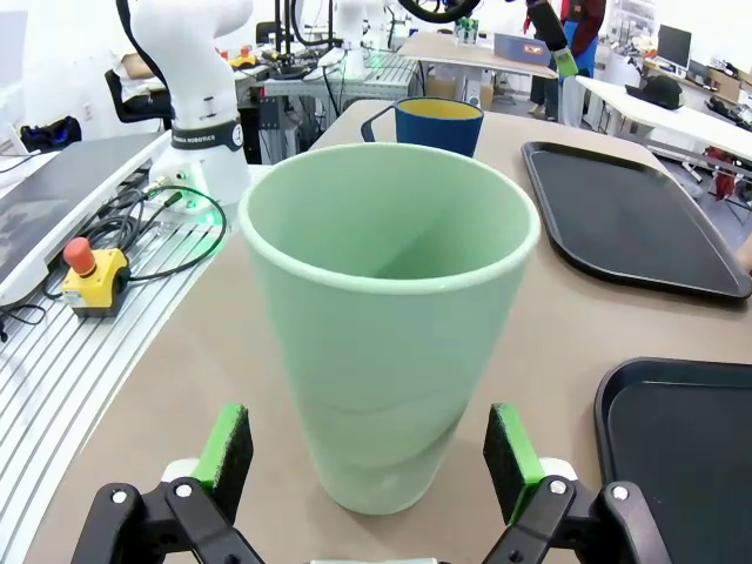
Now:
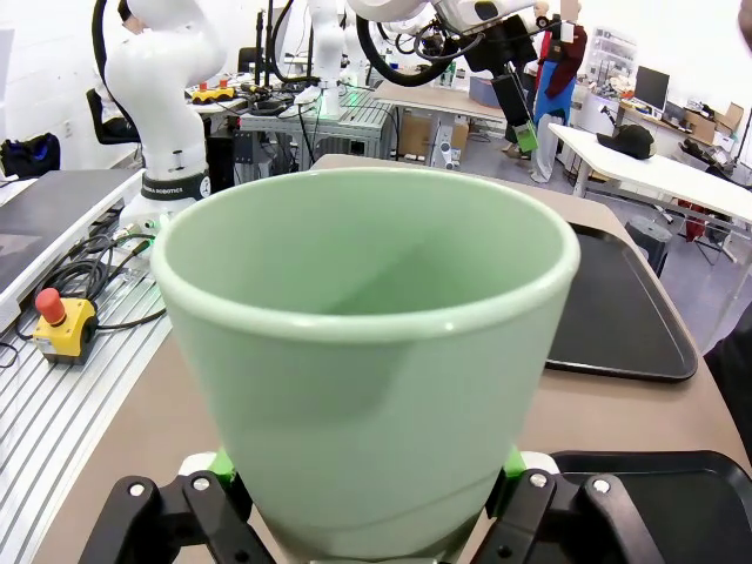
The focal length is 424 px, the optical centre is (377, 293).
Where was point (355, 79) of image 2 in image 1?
[377, 42]
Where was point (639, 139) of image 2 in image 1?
[668, 89]
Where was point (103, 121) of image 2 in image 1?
[124, 100]
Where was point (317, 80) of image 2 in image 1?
[341, 42]
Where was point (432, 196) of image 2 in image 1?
moved
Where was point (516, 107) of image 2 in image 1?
[554, 32]
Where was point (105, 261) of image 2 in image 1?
[135, 215]
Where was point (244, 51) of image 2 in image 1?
[262, 25]
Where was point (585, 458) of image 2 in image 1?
[658, 366]
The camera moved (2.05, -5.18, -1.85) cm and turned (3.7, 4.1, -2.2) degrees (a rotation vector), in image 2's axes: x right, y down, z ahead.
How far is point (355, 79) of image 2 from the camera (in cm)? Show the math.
In image 1: (377, 42)
Lens distortion: too large to triangulate
Estimated depth ~ 228.1 cm
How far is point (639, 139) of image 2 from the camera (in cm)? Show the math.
In image 1: (668, 89)
Lens distortion: too large to triangulate
Estimated depth ~ 123.7 cm
